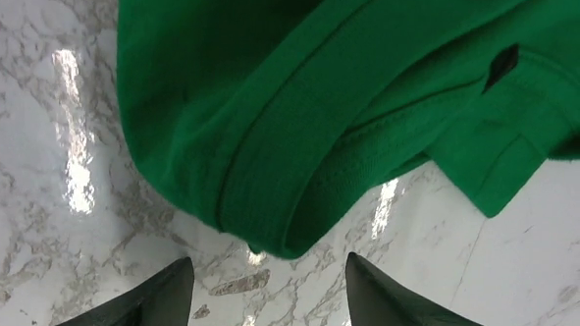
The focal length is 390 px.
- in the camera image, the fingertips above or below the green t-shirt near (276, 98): Below.
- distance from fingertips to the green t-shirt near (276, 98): 0.08 m.
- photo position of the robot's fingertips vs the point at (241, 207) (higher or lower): Lower.
